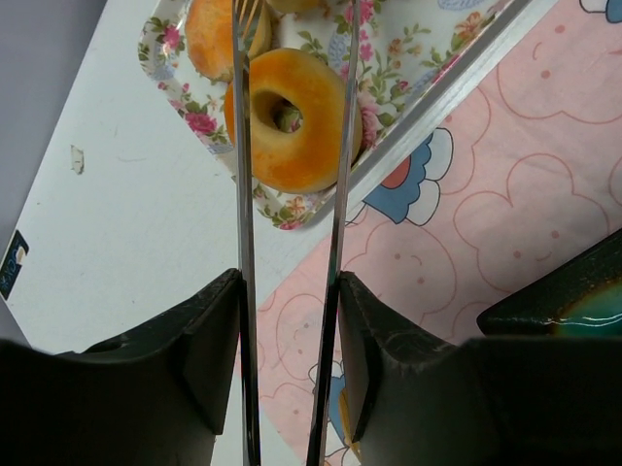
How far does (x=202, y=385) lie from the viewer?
0.322ft

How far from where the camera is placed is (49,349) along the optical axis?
0.473m

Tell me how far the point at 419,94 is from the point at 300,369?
20.9cm

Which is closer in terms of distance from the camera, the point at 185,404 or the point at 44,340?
the point at 185,404

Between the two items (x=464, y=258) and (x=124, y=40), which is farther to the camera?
(x=124, y=40)

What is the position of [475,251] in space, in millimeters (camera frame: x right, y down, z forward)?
(100, 9, 222)

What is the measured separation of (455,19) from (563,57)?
0.059 metres

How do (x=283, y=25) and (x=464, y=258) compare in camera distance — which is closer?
(x=464, y=258)

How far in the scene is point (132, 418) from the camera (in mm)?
61

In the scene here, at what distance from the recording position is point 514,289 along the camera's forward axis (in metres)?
0.214

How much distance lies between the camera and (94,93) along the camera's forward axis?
14.50 inches

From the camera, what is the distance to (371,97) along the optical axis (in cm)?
23.8

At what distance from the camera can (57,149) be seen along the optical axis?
1.345 feet

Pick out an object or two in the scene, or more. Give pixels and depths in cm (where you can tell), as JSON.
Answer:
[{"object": "ring-shaped golden bun", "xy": [309, 154]}, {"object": "smaller round bun", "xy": [206, 37], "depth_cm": 24.7}]

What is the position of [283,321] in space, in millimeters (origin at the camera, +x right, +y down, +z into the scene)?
(-16, 65, 294)

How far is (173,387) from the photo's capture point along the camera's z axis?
0.077 m

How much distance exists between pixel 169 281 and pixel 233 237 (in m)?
0.089

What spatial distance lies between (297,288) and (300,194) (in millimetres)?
70
